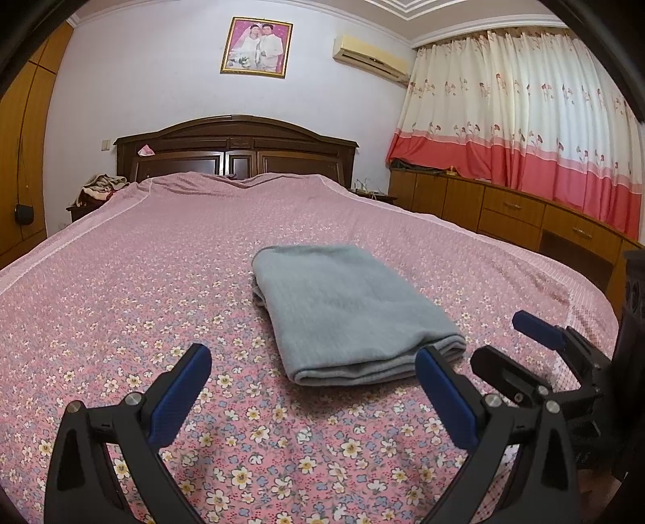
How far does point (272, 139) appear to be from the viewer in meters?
1.926

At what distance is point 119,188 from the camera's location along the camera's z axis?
1345mm

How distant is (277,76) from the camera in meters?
1.726

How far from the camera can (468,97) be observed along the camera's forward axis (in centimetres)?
157.1

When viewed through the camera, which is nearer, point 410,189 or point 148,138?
point 148,138

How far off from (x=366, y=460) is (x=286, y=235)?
50.4 cm

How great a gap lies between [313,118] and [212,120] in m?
0.946

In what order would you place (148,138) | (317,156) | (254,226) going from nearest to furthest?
(254,226) → (148,138) → (317,156)

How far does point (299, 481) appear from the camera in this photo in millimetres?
108

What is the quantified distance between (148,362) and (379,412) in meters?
0.204

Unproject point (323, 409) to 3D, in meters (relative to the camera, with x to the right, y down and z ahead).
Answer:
(0.008, 0.097, 0.163)

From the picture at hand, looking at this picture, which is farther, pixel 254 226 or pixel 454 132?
pixel 454 132

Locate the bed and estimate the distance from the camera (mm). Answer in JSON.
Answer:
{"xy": [121, 290], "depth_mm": 287}

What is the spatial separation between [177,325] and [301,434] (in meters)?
0.180

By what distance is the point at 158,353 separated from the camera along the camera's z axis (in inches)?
7.71

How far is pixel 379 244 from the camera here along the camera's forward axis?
1.836ft

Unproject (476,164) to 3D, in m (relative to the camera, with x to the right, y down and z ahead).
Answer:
(1.427, -0.976, 1.655)

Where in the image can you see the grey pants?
[347, 310]

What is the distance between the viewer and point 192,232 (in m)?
0.556
